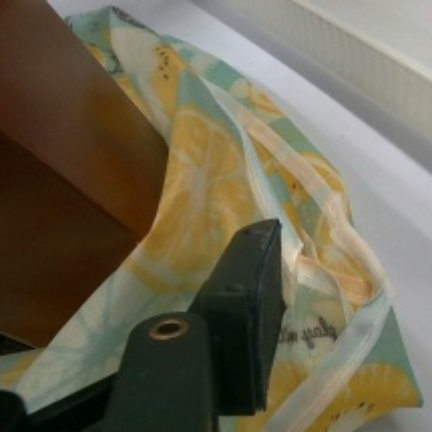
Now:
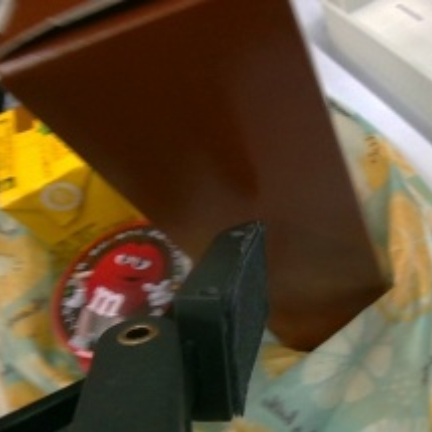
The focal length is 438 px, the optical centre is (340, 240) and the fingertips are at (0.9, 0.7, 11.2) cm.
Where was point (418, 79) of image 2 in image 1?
[294, 10]
